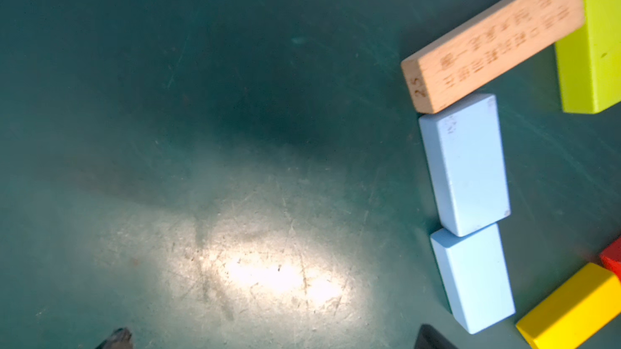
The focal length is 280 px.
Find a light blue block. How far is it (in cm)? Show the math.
Location: (459, 132)
Edges: (455, 103), (482, 227)
Size in the image = sqrt((482 - 455)**2 + (227 - 103)**2) = 127 px
Actual size ~ 6.2 cm
Distance from the camera = focal length * actual size / size in the image = 280 * 6.2 / 127 = 13.7 cm
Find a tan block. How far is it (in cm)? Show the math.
Location: (540, 15)
Edges: (482, 12), (514, 66)
Size in the image = sqrt((514 - 482)**2 + (66 - 12)**2) = 63 px
Actual size ~ 2.6 cm
Distance from the camera = focal length * actual size / size in the image = 280 * 2.6 / 63 = 11.6 cm
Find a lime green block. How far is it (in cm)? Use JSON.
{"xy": [604, 53], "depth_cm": 12.5}
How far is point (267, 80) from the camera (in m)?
0.124
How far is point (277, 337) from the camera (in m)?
0.161
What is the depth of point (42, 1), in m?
0.107
